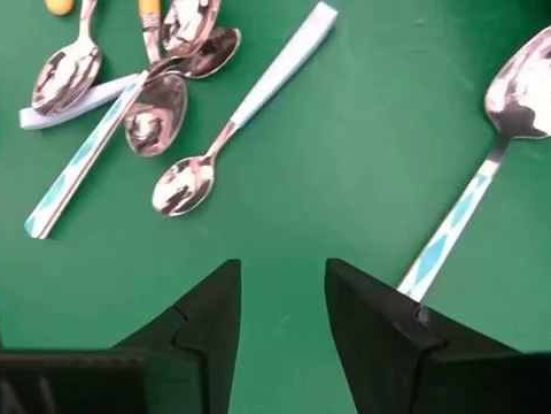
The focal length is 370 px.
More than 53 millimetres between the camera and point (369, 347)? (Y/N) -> Y
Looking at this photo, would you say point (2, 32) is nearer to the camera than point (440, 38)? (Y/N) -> N
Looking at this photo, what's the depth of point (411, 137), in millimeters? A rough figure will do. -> 214
